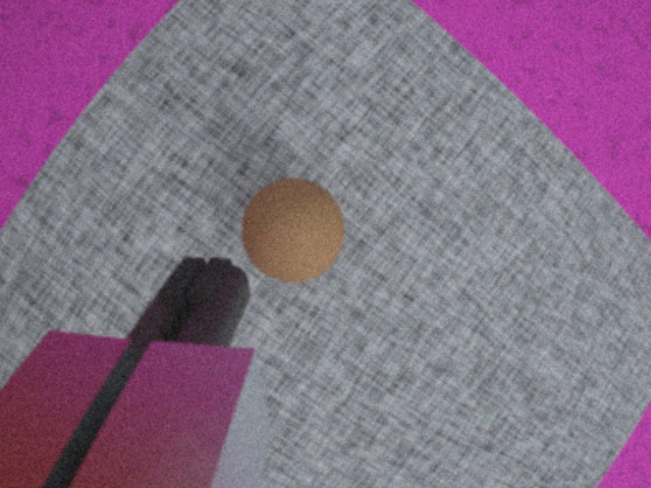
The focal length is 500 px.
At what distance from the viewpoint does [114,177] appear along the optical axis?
0.696 feet

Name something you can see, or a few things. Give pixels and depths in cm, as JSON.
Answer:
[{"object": "ball", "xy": [292, 229], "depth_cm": 18.5}]

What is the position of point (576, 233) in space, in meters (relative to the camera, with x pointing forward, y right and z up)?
(0.256, 0.140, 0.006)

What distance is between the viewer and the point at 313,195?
19.2cm

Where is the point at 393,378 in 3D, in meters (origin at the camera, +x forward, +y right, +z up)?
(0.239, 0.032, -0.066)

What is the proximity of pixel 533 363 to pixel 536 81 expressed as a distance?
157 mm

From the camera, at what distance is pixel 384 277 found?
0.24 metres

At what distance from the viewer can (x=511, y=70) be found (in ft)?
0.81

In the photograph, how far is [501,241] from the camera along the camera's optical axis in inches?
9.73

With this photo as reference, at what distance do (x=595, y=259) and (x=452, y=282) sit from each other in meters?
0.09

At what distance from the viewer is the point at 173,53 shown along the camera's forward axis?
21.4cm

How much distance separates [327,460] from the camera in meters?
0.23

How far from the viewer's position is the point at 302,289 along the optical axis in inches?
9.04
